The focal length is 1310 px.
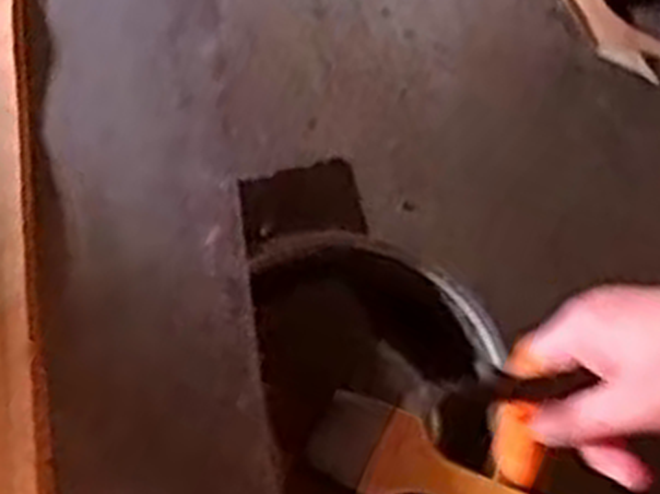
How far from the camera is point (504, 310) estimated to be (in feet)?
5.097

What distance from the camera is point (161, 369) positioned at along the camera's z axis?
60.0cm

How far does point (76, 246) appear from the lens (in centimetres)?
62.3

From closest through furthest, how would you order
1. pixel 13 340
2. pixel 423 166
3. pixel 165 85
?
pixel 13 340 → pixel 165 85 → pixel 423 166

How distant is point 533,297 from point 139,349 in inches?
39.80

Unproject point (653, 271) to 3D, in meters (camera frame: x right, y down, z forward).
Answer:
(0.387, 0.029, 1.583)

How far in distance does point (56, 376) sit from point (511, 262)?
1.029 meters

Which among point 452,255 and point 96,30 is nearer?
point 96,30

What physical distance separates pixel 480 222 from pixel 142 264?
37.94 inches

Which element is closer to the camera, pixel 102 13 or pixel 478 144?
pixel 102 13

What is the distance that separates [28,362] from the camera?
1.904 ft

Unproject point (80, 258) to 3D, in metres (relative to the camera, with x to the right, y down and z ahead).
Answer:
(-0.119, 0.006, 0.620)

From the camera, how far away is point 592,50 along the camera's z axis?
1.548 meters

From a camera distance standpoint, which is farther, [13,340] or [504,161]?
[504,161]

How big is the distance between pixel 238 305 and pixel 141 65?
141 mm

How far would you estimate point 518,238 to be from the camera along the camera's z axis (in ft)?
5.107

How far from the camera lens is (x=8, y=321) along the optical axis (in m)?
0.587

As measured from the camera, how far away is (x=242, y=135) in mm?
1506

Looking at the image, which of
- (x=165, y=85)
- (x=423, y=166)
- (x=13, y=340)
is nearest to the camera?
(x=13, y=340)

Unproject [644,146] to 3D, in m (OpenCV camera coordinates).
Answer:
(0.377, -0.121, 1.576)

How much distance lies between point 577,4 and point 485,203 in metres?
0.258

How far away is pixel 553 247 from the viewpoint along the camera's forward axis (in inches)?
61.45

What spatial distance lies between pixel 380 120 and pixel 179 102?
0.879 m
